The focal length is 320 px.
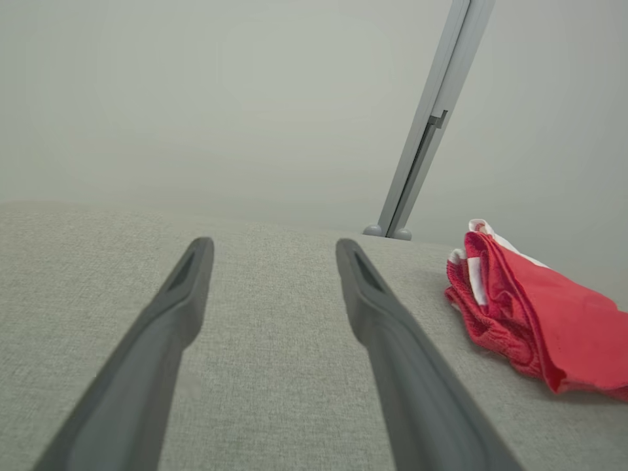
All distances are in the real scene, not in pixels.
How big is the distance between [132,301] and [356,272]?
223 millimetres

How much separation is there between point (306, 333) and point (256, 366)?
4.9cm

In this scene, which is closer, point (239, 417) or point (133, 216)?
point (239, 417)

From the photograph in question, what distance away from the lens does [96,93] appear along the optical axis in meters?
0.560

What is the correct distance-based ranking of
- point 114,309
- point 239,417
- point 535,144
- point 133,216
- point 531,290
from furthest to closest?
point 535,144
point 133,216
point 531,290
point 114,309
point 239,417

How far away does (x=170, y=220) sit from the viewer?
1.219 feet

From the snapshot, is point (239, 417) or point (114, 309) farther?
point (114, 309)

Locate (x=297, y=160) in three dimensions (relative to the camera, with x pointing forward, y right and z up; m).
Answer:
(0.657, -0.034, 0.156)

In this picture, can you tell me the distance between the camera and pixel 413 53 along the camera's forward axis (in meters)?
0.575

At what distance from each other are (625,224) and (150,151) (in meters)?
1.092

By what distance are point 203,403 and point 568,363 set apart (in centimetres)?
24.5

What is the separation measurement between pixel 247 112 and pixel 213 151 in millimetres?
107

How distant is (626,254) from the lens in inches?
32.96

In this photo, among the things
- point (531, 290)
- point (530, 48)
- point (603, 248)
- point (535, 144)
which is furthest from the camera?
point (603, 248)

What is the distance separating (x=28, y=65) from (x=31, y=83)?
0.108 feet

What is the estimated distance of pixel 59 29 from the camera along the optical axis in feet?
1.641

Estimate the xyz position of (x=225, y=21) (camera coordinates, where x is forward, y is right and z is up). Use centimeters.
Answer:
(52.2, -15.2, 37.0)

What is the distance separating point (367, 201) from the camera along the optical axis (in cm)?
71.6

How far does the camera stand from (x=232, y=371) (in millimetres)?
209

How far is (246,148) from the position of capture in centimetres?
63.6

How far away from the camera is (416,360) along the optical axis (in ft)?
0.220

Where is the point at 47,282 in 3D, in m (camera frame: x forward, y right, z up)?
(0.244, -0.222, -0.040)

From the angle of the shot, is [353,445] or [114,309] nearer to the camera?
[353,445]
